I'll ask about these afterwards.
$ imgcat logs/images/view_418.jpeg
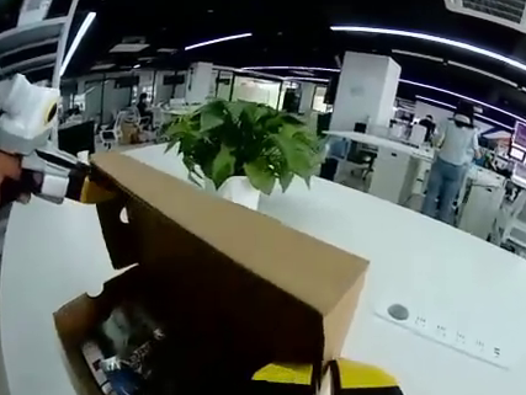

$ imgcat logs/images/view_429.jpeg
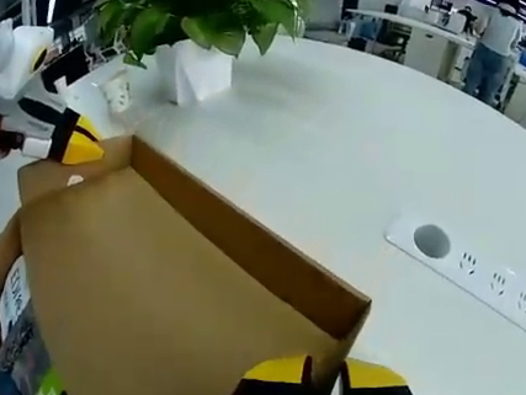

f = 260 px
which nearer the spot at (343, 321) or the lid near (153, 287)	The spot at (343, 321)
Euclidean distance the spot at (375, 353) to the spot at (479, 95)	2.6 metres
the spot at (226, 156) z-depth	0.3 metres
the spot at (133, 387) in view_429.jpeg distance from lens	0.1 metres
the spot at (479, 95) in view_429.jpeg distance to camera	1.6 metres
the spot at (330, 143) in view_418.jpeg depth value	4.0 metres
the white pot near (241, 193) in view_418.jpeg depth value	0.6 metres
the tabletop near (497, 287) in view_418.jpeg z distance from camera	0.4 metres
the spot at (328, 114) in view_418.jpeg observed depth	5.2 metres
